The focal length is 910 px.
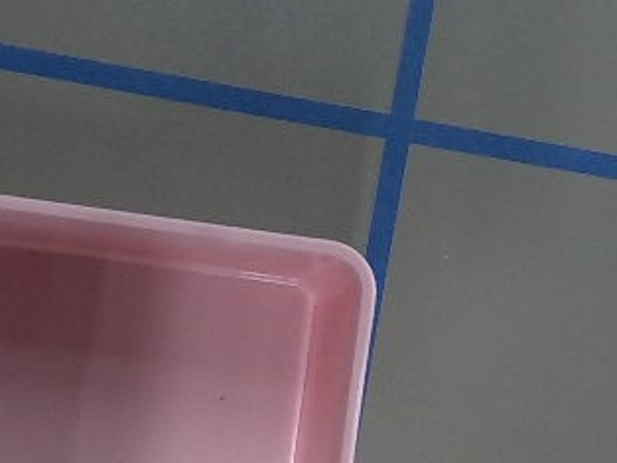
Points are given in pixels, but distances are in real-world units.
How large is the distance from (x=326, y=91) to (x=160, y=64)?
71 mm

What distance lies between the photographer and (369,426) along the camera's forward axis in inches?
14.87

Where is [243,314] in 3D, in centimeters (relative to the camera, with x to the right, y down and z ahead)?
(-2.7, 3.5, 37.8)

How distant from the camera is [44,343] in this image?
0.37 meters

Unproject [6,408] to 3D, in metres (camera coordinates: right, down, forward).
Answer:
(-0.124, 0.073, 0.367)

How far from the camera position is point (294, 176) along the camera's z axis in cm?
38.8

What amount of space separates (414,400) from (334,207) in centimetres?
8.9

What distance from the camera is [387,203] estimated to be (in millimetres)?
387

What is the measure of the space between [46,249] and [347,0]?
0.17 metres

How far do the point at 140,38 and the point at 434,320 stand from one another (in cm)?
17.2

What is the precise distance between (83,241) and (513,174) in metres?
0.18

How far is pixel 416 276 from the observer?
1.262 ft

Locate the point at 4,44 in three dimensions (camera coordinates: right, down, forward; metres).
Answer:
(-0.127, -0.078, 0.386)

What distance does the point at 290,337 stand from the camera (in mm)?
377

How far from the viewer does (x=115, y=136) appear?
385 millimetres

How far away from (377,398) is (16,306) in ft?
0.51

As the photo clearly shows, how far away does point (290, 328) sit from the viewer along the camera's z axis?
378 millimetres

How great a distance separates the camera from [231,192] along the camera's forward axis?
386mm
